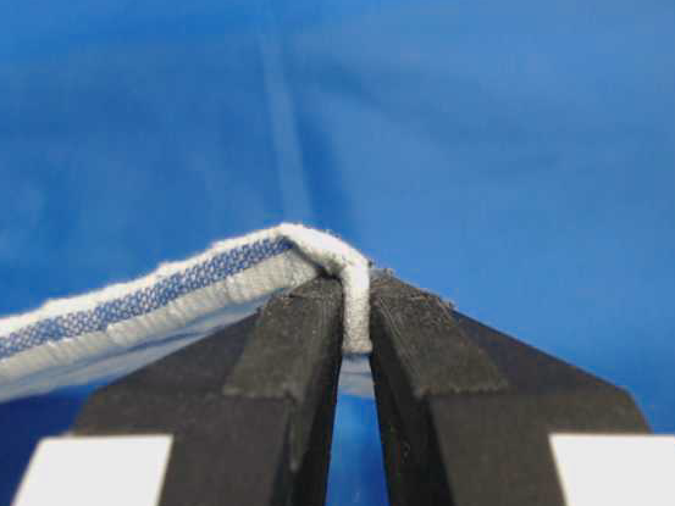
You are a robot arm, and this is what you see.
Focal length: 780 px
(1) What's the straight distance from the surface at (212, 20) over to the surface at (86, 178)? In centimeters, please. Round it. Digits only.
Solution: 10
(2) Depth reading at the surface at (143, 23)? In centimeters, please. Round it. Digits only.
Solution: 38
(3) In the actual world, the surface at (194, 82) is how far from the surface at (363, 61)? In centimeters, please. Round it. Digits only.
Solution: 8
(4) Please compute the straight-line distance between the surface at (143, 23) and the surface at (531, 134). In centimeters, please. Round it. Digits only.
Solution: 19
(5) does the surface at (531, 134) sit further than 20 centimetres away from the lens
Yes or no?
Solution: yes
